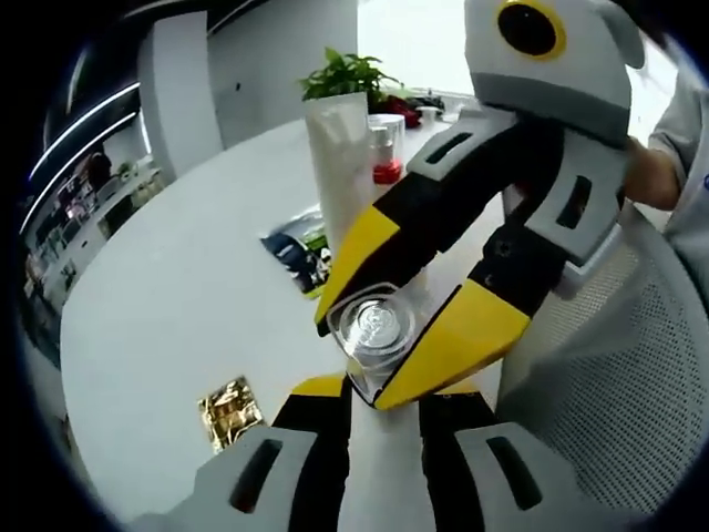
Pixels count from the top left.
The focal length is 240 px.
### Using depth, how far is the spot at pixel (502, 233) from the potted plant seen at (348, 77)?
About 97.3 cm, straight-line.

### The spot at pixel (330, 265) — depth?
Approximately 27.0 cm.

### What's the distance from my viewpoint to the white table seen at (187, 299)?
I'd estimate 23.8 cm.

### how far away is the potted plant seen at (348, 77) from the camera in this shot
About 66.6 cm.

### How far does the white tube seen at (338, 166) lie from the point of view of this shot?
The camera is 10.9 cm from the white tube seen at (338, 166).

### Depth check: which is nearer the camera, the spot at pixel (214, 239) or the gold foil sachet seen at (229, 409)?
The gold foil sachet seen at (229, 409) is closest.

